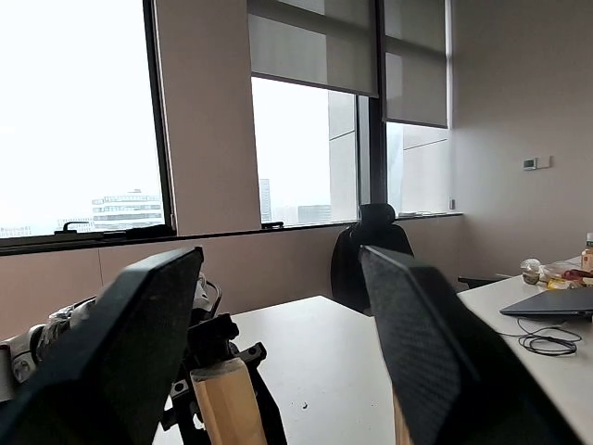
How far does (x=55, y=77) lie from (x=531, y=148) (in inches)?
110.10

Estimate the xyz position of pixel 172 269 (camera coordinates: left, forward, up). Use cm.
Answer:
(3.4, 8.2, -0.9)

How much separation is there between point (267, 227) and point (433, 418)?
1.610 m

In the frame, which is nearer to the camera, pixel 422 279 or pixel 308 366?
pixel 422 279

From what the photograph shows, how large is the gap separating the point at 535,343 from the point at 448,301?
0.816 metres

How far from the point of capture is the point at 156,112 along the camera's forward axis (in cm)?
145.8

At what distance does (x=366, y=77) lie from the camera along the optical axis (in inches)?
80.32

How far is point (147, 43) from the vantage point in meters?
1.427

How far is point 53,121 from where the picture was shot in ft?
4.244

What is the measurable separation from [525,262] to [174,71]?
182.5 centimetres

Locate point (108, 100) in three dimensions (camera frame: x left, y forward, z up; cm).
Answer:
(87.9, 138.2, 67.6)

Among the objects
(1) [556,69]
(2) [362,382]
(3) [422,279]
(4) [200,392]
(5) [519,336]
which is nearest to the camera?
(3) [422,279]

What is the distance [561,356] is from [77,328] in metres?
0.842

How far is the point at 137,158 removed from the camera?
4.733 ft

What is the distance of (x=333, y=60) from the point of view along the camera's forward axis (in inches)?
75.19

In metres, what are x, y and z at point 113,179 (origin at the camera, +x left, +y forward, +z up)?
(0.870, 1.409, 0.294)

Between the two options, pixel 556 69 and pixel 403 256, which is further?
pixel 556 69

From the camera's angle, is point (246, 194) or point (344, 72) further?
point (344, 72)

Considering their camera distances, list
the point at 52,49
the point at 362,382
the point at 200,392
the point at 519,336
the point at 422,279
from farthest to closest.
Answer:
the point at 52,49
the point at 519,336
the point at 362,382
the point at 200,392
the point at 422,279

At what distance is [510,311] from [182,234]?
134.0 centimetres

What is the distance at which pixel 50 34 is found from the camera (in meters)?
1.259

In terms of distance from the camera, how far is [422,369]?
0.064 metres

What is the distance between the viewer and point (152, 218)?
1.478 m
